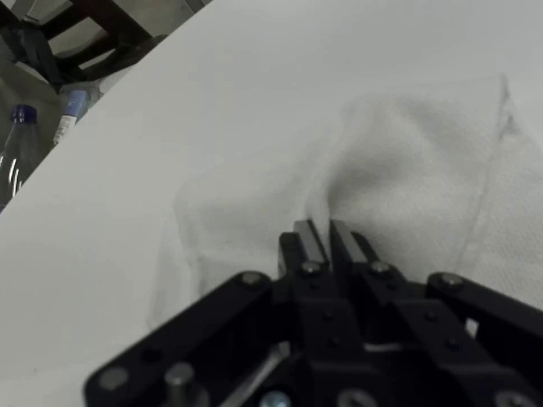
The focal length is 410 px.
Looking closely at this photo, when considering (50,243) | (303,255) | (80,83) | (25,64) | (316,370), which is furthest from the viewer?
(25,64)

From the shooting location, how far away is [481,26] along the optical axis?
199 mm

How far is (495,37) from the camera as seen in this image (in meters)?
0.194

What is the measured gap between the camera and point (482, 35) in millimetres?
197

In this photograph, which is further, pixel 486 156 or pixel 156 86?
pixel 156 86

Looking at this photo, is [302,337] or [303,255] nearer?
[302,337]

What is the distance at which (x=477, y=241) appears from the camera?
15.8 cm

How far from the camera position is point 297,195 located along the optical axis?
0.594 feet

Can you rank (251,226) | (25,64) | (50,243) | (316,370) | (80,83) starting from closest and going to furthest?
(316,370) < (251,226) < (50,243) < (80,83) < (25,64)

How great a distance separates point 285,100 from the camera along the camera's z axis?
235mm

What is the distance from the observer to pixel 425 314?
103 millimetres

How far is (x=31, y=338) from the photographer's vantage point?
9.73 inches

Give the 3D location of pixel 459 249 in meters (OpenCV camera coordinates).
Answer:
(0.068, 0.017, 0.156)

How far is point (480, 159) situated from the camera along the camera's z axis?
163 millimetres

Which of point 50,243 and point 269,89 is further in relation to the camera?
point 50,243

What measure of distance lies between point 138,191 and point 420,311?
0.198 metres

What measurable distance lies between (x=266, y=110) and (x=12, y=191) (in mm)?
401

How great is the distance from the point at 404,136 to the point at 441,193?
0.089 feet

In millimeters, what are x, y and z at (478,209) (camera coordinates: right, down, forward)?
(76, 2, 159)

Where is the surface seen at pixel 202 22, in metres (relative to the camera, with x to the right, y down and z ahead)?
(-0.051, -0.132, 0.301)

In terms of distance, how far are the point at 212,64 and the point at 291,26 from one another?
57mm

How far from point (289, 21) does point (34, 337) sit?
0.825 ft

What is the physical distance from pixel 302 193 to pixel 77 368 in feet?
0.506
